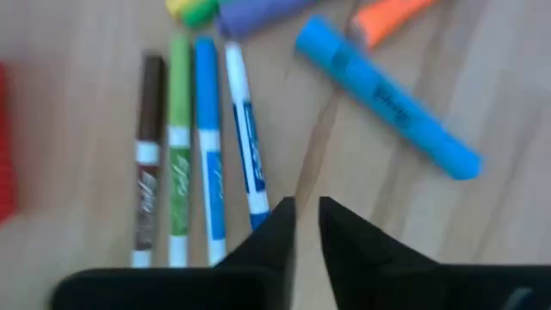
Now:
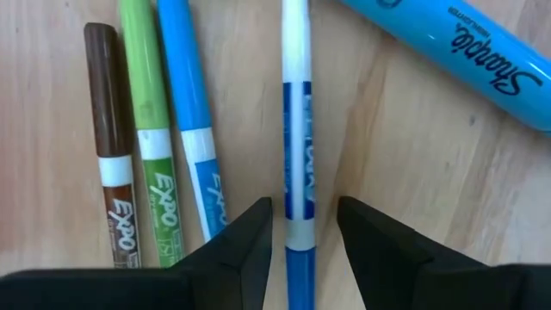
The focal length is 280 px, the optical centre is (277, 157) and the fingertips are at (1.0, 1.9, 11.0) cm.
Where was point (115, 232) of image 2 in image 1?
[141, 198]
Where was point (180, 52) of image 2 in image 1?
[207, 81]
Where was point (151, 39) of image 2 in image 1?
[187, 67]
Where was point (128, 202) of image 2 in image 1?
[153, 177]
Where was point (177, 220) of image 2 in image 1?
[187, 192]
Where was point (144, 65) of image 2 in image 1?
[180, 83]
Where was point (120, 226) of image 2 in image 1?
[146, 194]
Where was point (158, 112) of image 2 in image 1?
[185, 114]
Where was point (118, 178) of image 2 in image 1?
[149, 158]
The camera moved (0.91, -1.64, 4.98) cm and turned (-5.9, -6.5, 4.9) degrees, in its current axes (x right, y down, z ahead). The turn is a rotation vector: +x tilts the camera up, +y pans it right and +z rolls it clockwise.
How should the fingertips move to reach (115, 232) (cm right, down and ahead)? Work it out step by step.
Match in image 1: (141, 198)
Lens distortion: small
Corrected for the turn = (141, 198) rotated by (5.9, 6.5, -4.9) degrees = (182, 177)
Disparity in x = 182 - 115 = 67 px
Pixels from centre = 182 - 277 = -95 px
Depth = (focal length · move right - pixels from centre · move ahead) / disparity = (280 · 0.91 - (-95) · 4.98) / 67 = (254.8 - (-473.1)) / 67 = 727.9 / 67 = 10.9 cm
Right of the camera = (x - centre x) · depth / focal length = (115 - 277) · 10.9 / 280 = -6.3 cm
Down from the camera = (y - centre y) · depth / focal length = (232 - 157) · 10.9 / 280 = 2.9 cm
From the fingertips = (right, down, depth) - fingertips = (-6.3, 2.9, 10.9) - (1.0, 1.9, 11.0) = (-7.3, 1.0, -0.1) cm
Between the fingers? no
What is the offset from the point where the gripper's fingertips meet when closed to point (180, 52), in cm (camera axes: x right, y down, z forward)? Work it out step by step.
Match in image 1: (207, 81)
Lens distortion: small
Corrected for the turn = (207, 81) rotated by (5.9, 6.5, -4.9) degrees = (231, 56)
Disparity in x = 231 - 180 = 51 px
Pixels from centre = 231 - 277 = -46 px
Depth = (focal length · move right - pixels from centre · move ahead) / disparity = (280 · 0.91 - (-46) · 4.98) / 51 = (254.8 - (-229.08)) / 51 = 483.88 / 51 = 9.5 cm
Right of the camera = (x - centre x) · depth / focal length = (180 - 277) · 9.5 / 280 = -3.3 cm
Down from the camera = (y - centre y) · depth / focal length = (52 - 157) · 9.5 / 280 = -3.6 cm
From the fingertips = (right, down, depth) - fingertips = (-3.3, -3.6, 9.5) - (1.0, 1.9, 11.0) = (-4.3, -5.5, -1.5) cm
Between the fingers? no
